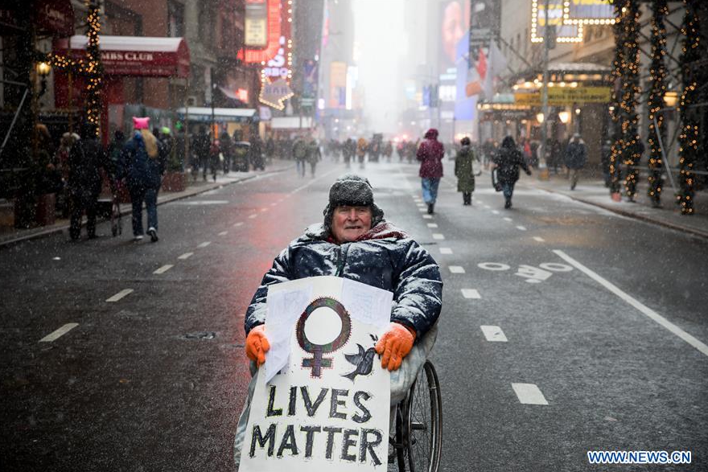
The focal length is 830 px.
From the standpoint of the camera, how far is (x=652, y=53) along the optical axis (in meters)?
22.6

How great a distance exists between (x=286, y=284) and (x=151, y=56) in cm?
2283

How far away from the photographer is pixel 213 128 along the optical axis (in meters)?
37.8

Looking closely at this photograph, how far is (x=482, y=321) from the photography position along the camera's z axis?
8.38 metres

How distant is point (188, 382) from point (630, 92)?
21.7 meters

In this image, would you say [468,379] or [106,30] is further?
[106,30]

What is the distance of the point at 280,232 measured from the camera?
16279mm

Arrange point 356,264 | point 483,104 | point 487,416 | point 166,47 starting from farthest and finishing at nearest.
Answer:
point 483,104 → point 166,47 → point 487,416 → point 356,264

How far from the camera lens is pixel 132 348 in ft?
23.5

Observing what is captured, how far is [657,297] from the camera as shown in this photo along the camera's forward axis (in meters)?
9.80

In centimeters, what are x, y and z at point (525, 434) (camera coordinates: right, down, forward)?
(104, 121, 507)

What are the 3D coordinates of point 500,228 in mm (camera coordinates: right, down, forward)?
(3039, -151, 17380)

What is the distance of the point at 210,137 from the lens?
3894cm

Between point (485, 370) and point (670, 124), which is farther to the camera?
point (670, 124)

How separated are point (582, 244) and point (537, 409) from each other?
9.82 metres

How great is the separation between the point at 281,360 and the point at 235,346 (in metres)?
4.16

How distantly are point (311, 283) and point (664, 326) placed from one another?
19.3 ft

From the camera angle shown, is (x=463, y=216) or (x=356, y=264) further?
(x=463, y=216)

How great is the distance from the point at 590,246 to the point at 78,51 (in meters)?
18.1

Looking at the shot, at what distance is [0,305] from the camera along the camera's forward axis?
29.5ft

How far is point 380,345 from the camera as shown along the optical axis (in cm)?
326

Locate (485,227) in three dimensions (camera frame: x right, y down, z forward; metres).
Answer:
(2.76, -0.17, 17.54)

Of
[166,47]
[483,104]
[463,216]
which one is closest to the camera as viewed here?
[463,216]
